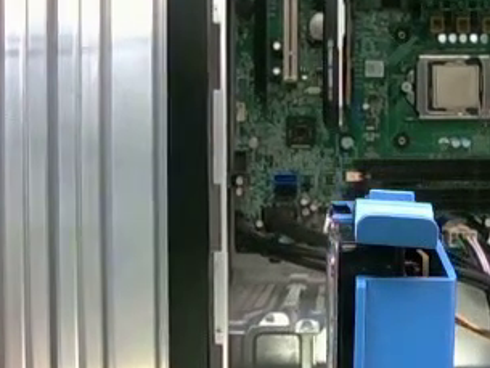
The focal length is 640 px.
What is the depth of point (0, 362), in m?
0.47
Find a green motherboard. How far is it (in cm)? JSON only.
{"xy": [455, 74], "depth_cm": 44.5}
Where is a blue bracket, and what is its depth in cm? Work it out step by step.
Location: (405, 315)
Edges: (355, 298), (455, 298)
Apparent span = 455 - 355 = 100 px
Actual span ≈ 1.9 cm
Distance from the camera = focal length * actual span / apparent span = 640 * 1.9 / 100 = 12.2 cm
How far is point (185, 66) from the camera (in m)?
0.29
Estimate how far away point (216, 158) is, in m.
0.30
